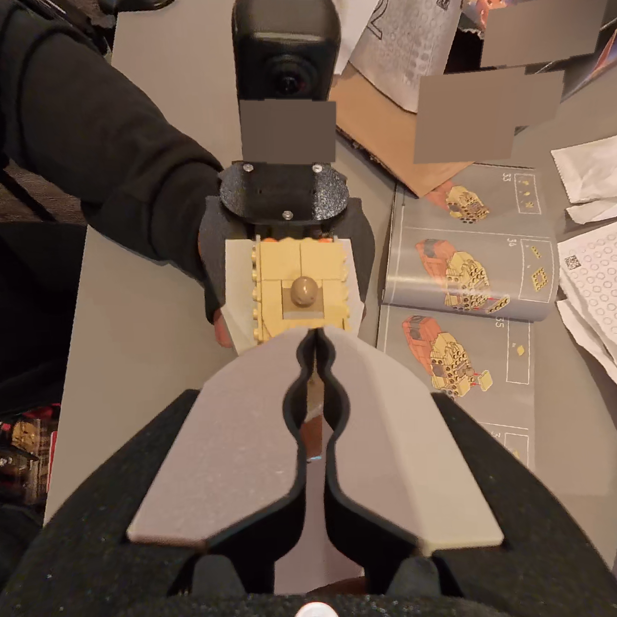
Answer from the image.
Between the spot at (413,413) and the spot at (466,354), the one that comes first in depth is the spot at (413,413).
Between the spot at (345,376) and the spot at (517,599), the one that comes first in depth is the spot at (517,599).
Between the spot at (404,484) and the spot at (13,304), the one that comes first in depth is the spot at (404,484).
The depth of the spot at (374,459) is 7.5 cm.
